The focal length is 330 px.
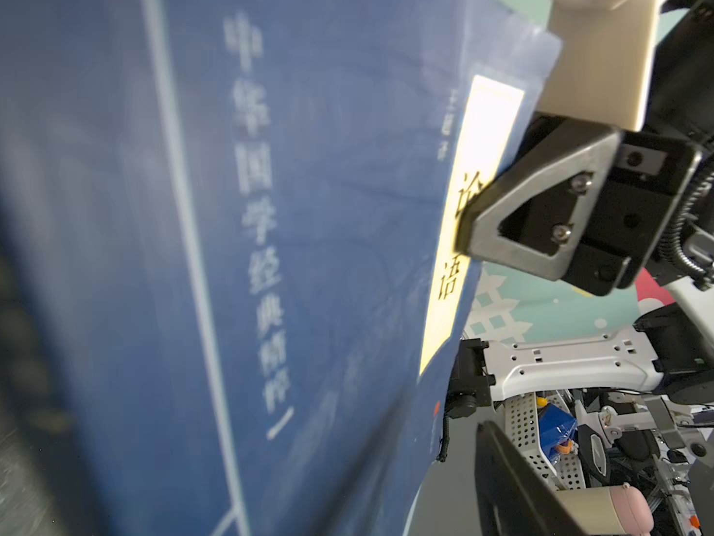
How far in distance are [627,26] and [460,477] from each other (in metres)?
0.586

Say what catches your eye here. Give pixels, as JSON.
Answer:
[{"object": "cover", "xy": [158, 224]}]

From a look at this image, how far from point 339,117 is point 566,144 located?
112 millimetres

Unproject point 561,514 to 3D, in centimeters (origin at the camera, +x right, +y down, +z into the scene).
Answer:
(3.8, 4.3, 6.0)

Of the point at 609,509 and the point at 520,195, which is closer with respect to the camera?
the point at 520,195

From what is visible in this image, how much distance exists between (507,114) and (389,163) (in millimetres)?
59

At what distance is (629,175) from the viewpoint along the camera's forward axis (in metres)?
0.136

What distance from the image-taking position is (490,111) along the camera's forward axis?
8.9 centimetres

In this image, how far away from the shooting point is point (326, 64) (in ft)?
0.149

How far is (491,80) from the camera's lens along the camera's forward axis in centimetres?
8.2

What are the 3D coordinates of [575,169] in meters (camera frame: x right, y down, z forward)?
(0.084, -0.036, 0.119)

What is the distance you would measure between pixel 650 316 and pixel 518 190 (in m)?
0.381

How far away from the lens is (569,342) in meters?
0.426

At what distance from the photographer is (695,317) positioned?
0.834 feet

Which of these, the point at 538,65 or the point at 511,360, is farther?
the point at 511,360

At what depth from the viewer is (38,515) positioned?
22.2 centimetres

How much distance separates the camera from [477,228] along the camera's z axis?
0.101 meters
